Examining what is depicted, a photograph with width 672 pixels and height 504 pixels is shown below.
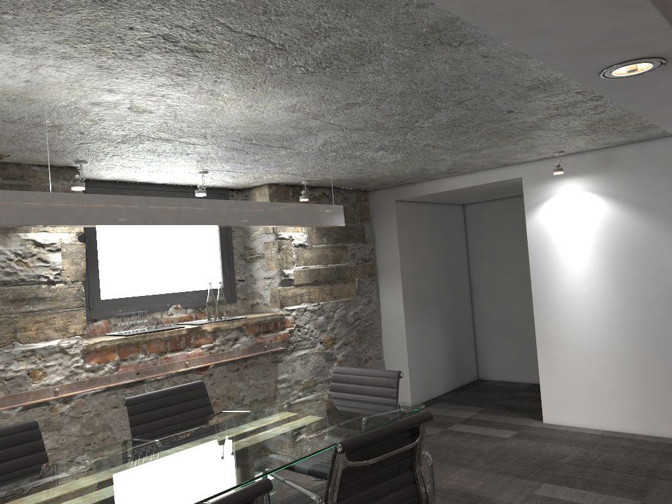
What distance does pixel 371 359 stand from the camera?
5664mm

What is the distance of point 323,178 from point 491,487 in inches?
104

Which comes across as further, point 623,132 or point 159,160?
point 623,132

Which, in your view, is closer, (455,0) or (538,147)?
(455,0)

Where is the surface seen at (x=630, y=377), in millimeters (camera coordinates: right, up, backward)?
(2192, -931, -4334)

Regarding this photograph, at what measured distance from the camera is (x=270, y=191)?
15.9 feet

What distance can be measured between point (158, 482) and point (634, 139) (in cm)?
381

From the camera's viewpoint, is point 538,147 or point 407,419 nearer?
point 407,419

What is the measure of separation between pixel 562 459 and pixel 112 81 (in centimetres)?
357

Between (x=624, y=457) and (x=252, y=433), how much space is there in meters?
2.69

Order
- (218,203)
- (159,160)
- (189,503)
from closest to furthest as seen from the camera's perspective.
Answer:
(189,503), (218,203), (159,160)

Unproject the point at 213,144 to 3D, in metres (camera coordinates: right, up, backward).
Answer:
(-0.69, 0.60, -3.27)

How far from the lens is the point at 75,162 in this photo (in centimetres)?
343

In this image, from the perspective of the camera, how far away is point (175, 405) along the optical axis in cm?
308

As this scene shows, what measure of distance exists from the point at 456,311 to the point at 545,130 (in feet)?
10.3

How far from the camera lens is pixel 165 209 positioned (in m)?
2.31

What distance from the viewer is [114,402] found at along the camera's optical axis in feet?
12.0

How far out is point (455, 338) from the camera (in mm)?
6350

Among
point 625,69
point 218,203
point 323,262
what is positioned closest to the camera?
point 625,69

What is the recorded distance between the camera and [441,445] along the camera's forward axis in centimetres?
441

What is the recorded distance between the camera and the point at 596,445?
4143mm

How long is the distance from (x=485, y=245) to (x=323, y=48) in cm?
493

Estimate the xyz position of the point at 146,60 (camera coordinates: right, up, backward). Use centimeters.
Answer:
(-64, 64, -195)
